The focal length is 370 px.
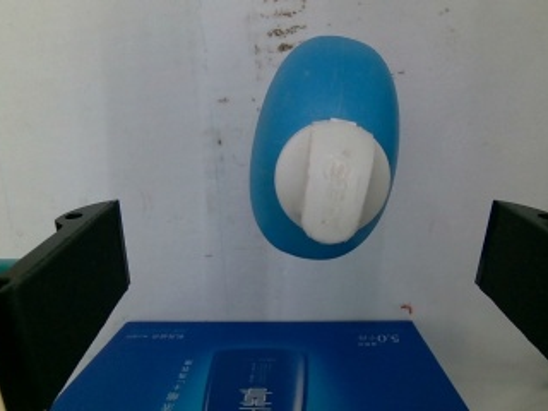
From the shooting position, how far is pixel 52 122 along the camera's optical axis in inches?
11.54

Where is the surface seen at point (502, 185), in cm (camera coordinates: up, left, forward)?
(1.5, -17.8, 29.1)

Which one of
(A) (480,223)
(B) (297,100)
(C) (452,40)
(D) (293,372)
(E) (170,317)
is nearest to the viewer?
(B) (297,100)

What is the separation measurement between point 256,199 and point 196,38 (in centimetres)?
19.5

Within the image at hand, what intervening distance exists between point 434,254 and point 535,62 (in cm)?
16.1

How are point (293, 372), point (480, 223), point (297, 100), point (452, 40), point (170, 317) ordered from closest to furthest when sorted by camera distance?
point (297, 100)
point (293, 372)
point (452, 40)
point (480, 223)
point (170, 317)

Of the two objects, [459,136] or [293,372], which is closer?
[293,372]

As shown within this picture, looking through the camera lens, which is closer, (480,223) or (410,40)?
(410,40)

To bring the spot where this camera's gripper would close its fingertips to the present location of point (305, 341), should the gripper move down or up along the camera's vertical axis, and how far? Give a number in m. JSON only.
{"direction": "down", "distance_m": 0.098}

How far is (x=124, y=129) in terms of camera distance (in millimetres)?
292

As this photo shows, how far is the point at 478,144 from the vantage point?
286mm

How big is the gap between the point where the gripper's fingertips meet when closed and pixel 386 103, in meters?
0.05

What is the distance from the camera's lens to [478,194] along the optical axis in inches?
11.51

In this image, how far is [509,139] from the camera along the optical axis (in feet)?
0.93

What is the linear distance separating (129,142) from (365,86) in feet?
0.74

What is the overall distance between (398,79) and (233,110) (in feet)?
0.42

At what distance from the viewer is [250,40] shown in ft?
0.91

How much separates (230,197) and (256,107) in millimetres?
74

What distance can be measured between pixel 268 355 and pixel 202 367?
0.152ft

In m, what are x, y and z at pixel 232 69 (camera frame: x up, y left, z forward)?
(0.104, 0.032, 0.282)

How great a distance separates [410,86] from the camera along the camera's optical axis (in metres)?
0.28

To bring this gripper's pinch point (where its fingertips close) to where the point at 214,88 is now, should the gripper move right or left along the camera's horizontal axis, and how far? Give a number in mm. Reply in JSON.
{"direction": "left", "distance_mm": 54}

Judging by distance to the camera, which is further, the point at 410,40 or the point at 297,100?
the point at 410,40

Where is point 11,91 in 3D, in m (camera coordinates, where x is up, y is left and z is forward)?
(0.091, 0.210, 0.290)

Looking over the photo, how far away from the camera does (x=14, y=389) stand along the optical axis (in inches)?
2.40

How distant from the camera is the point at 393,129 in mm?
128

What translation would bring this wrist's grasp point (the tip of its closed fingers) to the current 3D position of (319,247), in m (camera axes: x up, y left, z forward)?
(-0.008, -0.007, 0.017)
